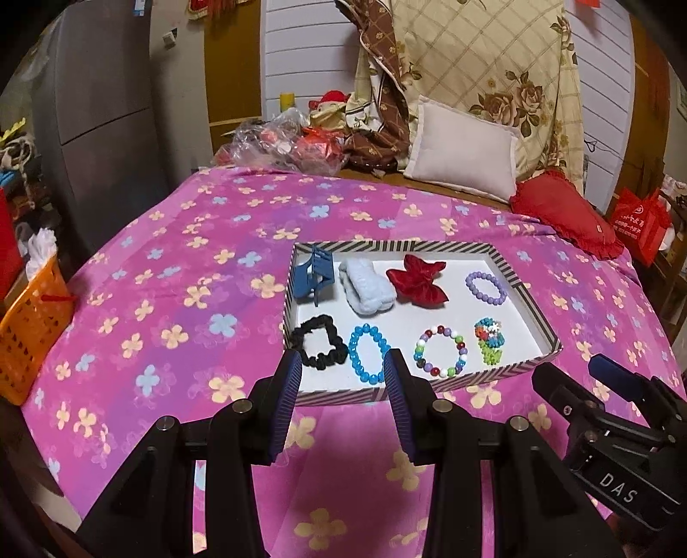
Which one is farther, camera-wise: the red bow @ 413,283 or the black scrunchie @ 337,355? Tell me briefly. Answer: Looks like the red bow.
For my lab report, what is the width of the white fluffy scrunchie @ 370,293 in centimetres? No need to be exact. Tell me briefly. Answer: Roughly 5 cm.
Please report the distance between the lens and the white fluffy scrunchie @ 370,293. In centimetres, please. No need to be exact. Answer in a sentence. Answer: I'd estimate 30 cm.
